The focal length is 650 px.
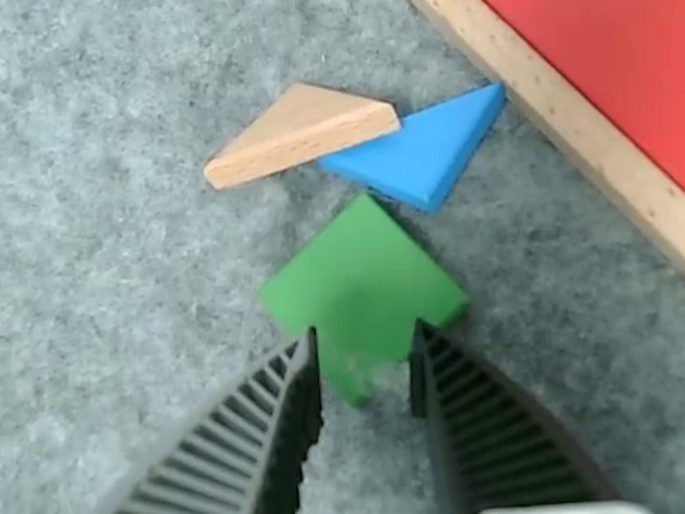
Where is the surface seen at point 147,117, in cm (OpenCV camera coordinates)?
(-4.8, -3.5, 16.3)

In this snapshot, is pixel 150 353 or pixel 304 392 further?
pixel 150 353

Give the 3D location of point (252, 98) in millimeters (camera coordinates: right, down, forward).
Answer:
(-22, -38, 157)

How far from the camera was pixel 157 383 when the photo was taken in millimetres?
154

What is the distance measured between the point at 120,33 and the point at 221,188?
52 millimetres

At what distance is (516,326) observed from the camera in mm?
134

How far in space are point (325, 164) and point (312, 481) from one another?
0.071 meters

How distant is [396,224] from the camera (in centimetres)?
13.4

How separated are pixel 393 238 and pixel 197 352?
0.054 metres

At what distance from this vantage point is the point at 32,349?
0.162 meters

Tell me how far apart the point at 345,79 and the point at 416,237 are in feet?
0.138

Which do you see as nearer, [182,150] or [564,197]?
[564,197]

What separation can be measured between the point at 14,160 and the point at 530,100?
13.0cm

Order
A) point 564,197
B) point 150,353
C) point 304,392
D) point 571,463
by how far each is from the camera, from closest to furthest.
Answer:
point 571,463
point 304,392
point 564,197
point 150,353

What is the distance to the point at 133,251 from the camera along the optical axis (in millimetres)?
159

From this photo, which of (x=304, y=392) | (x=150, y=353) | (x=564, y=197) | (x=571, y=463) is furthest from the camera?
(x=150, y=353)

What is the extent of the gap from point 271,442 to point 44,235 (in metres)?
0.101

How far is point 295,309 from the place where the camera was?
5.47 inches

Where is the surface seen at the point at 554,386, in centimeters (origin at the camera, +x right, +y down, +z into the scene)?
(4.4, 2.7, 13.2)

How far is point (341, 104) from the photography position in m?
0.137

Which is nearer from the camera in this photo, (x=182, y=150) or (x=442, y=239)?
(x=442, y=239)

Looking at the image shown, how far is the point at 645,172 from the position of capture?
12.5cm

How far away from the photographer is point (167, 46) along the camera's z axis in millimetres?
164
